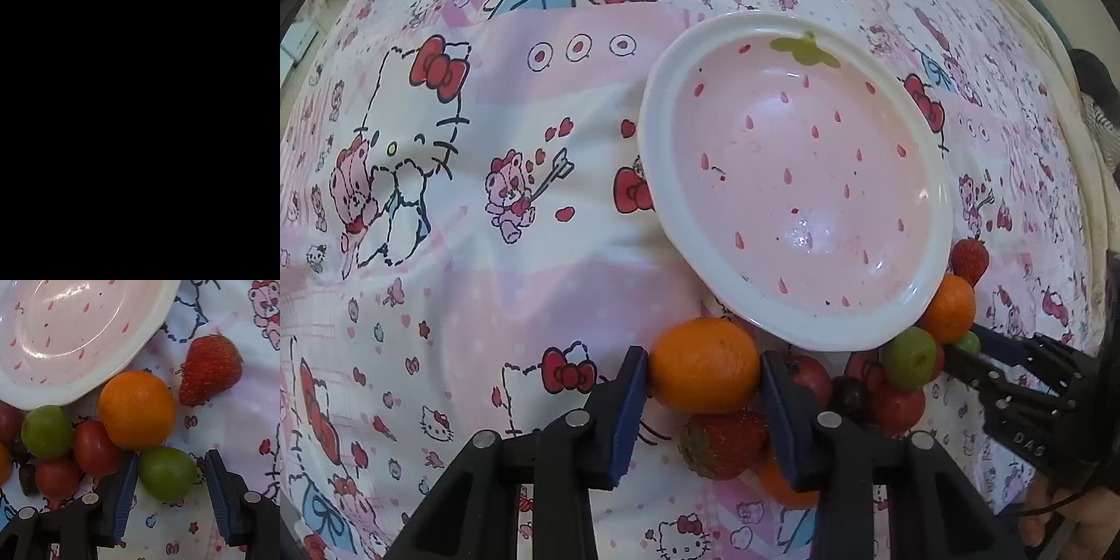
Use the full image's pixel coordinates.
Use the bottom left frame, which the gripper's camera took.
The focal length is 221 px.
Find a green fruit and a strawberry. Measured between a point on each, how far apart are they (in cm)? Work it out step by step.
Green fruit: pixel (168, 472), depth: about 10.0 cm
Strawberry: pixel (209, 370), depth: about 10.7 cm
Offset in the image plane: about 5.3 cm
Depth offset = 10.7 - 10.0 = 0.7 cm
Total distance = sqrt(offset in the image plane^2 + depth offset^2) = sqrt(5.3^2 + 0.7^2) = 5.3 cm
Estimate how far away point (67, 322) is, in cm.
15.9
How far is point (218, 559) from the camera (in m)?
0.101
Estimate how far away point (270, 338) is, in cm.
12.7
